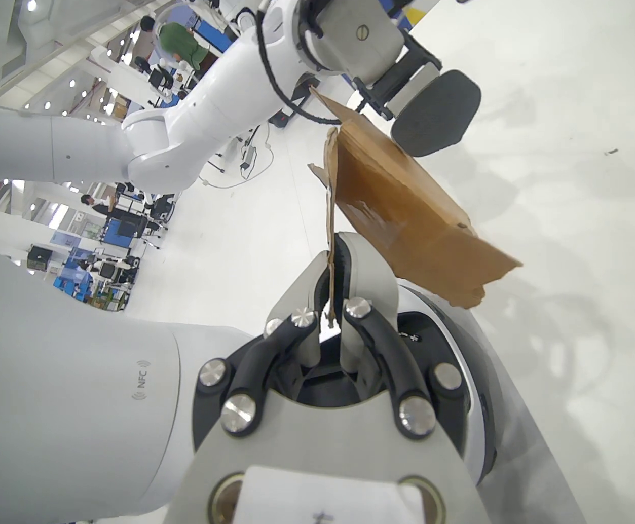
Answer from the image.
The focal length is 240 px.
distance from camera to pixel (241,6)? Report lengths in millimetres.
approx. 1759 mm
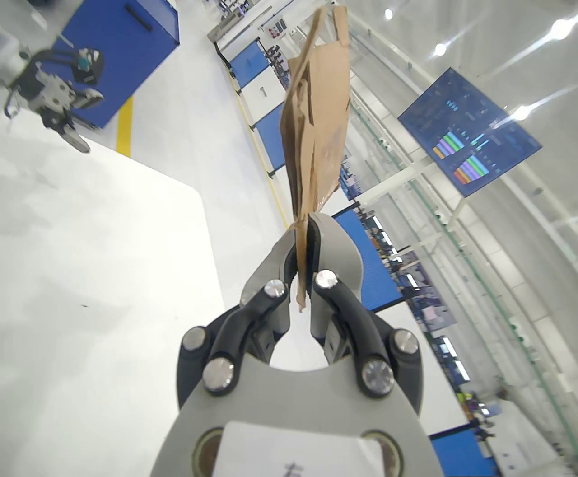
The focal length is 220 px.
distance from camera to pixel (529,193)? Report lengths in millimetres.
approx. 3547 mm
